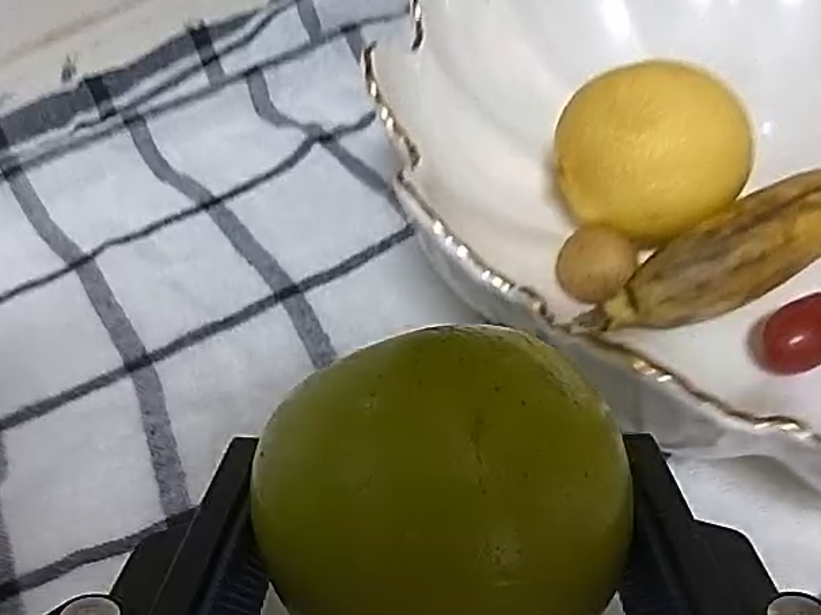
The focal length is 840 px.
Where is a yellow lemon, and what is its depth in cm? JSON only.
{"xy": [653, 152], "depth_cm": 22.6}
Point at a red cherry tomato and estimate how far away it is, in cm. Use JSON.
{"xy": [809, 331], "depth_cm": 20.7}
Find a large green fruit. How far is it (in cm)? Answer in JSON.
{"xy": [443, 512], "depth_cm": 8.4}
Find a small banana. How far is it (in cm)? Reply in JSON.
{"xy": [741, 247], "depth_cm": 21.4}
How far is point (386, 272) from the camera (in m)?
0.269
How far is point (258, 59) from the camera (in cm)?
36.4
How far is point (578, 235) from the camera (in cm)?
23.4
